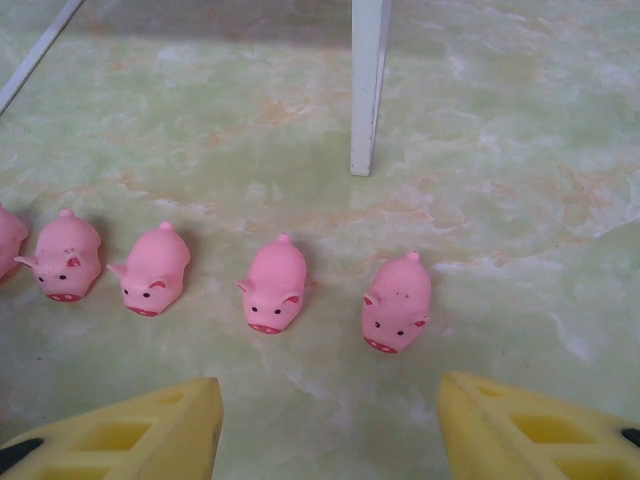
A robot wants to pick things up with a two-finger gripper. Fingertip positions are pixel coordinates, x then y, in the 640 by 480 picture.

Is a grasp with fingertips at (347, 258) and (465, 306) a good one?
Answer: Yes

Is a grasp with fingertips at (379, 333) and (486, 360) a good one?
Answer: No

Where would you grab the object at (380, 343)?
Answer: [[347, 289], [445, 322]]

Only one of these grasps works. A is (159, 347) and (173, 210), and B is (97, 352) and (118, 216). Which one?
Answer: A

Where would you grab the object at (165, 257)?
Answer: [[129, 248], [199, 303]]

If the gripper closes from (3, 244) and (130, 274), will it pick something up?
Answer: No

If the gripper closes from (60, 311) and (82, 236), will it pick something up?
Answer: No

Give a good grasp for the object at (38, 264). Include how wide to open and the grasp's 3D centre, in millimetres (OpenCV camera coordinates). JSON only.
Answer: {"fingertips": [[56, 327], [102, 201]], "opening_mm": 80, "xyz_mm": [-140, 11, 224]}

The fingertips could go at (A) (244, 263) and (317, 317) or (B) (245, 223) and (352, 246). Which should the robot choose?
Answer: A

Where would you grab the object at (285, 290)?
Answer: [[235, 273], [326, 305]]

